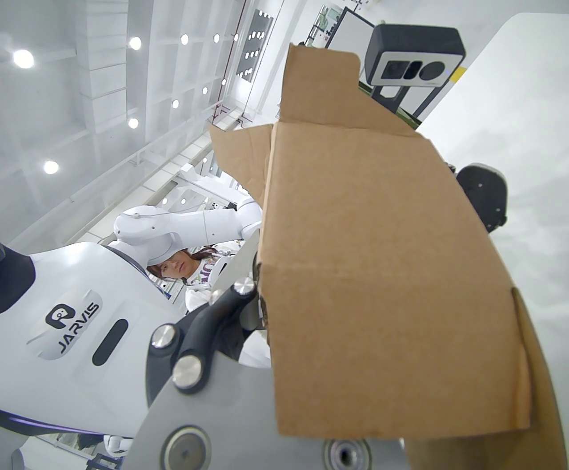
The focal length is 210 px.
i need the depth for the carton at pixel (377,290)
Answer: About 56 mm
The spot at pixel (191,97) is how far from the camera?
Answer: About 5651 mm
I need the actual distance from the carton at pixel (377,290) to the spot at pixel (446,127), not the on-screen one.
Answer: About 481 mm
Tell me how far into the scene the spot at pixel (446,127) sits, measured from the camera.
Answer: About 383 mm
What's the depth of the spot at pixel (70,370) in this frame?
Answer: About 249 mm
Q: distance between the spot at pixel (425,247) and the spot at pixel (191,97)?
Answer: About 6991 mm
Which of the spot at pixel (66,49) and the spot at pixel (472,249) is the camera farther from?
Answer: The spot at pixel (66,49)
